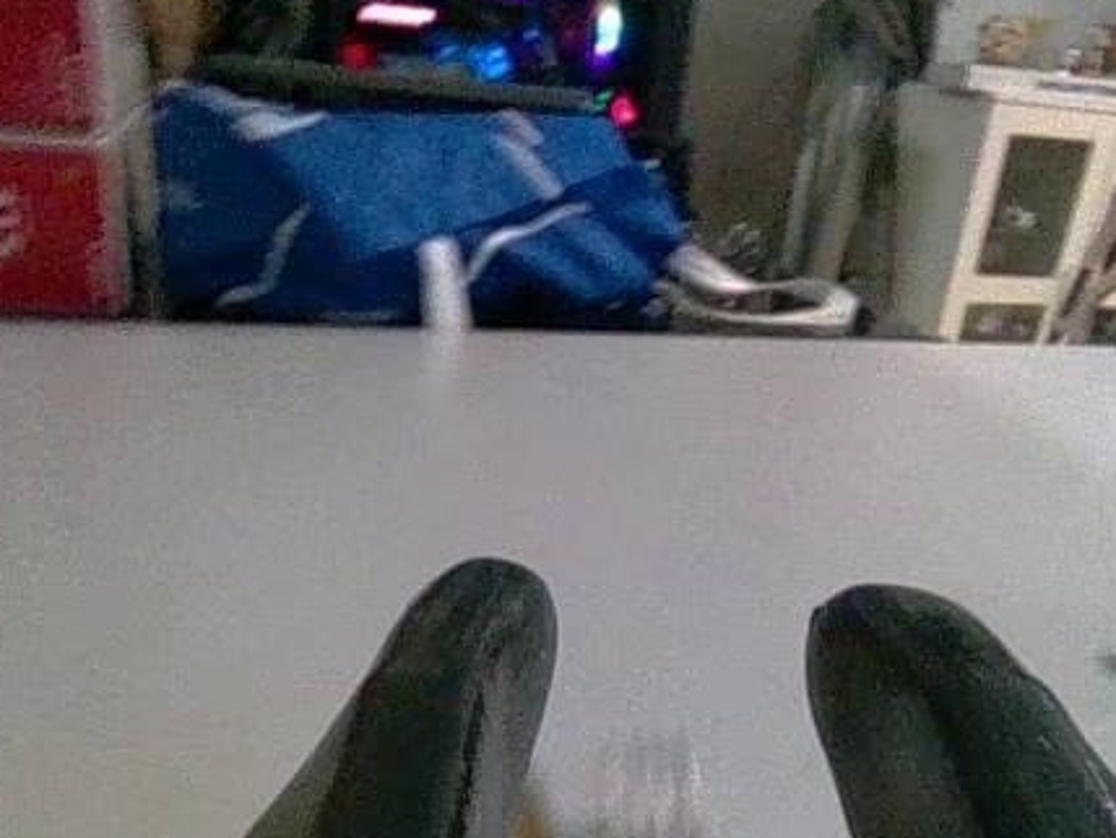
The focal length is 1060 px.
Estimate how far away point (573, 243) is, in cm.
77.0
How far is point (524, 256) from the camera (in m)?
0.735
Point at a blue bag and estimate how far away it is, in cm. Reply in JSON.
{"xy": [292, 212], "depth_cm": 68.8}
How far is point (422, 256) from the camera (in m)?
0.702
